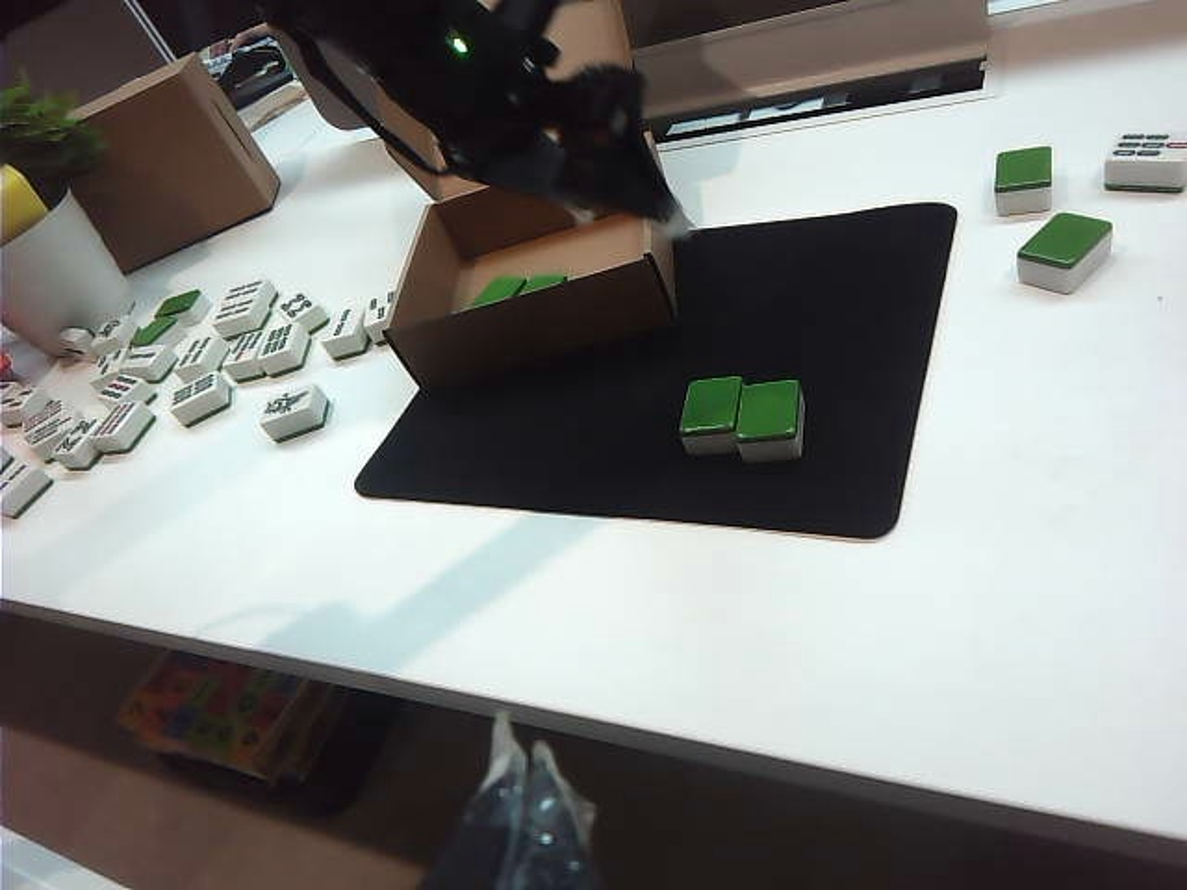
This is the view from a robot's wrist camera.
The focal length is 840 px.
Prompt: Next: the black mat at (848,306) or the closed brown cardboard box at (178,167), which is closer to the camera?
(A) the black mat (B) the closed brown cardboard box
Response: (A) the black mat

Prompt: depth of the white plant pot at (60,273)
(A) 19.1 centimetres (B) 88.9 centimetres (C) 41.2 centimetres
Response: (B) 88.9 centimetres

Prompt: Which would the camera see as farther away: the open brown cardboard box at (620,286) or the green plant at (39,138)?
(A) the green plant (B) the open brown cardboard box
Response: (A) the green plant

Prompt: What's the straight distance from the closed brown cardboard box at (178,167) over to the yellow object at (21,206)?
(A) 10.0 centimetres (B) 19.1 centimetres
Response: (B) 19.1 centimetres

